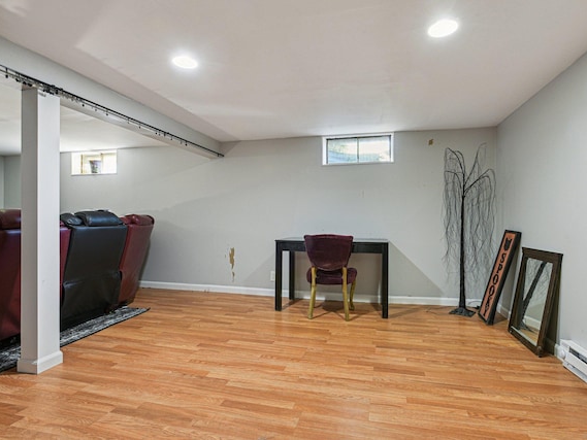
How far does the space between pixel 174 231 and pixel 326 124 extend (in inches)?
108

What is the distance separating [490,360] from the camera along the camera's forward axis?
218 cm

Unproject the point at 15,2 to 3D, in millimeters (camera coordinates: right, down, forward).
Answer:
(-1398, -1100, 1596)

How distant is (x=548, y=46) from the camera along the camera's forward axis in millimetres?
1858

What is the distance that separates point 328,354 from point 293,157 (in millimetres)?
2635

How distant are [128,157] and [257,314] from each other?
330cm

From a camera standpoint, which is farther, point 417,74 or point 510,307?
point 510,307

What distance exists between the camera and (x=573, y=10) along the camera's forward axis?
5.01 feet

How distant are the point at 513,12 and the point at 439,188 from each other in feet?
7.54

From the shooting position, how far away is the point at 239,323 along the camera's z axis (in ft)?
10.2

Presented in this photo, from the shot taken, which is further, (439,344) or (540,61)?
(439,344)

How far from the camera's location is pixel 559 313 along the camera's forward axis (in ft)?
7.24

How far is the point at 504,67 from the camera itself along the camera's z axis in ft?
6.97

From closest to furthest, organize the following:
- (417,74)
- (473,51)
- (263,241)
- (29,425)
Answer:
(29,425) < (473,51) < (417,74) < (263,241)

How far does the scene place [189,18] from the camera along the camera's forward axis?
1.68m

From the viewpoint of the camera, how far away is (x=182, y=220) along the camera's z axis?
458cm

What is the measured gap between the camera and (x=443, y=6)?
5.00ft

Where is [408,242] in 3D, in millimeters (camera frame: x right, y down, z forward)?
(1446, 285, 3744)

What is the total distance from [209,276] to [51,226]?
246 centimetres

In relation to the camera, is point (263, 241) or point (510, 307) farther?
point (263, 241)

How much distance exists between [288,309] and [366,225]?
1444 mm

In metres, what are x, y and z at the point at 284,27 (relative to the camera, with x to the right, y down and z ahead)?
(-0.05, -1.11, 1.75)

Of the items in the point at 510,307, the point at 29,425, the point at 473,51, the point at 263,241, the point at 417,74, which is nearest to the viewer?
the point at 29,425
